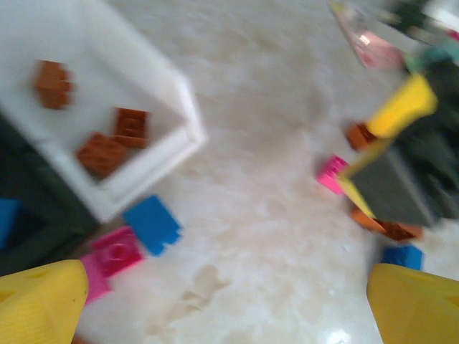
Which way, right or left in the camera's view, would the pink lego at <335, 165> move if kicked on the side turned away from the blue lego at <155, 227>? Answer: left
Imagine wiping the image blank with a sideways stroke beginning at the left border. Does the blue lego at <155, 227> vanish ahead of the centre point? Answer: yes
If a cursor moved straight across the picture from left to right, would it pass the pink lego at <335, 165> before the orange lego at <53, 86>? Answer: no
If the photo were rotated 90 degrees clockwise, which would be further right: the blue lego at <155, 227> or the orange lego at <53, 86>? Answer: the orange lego
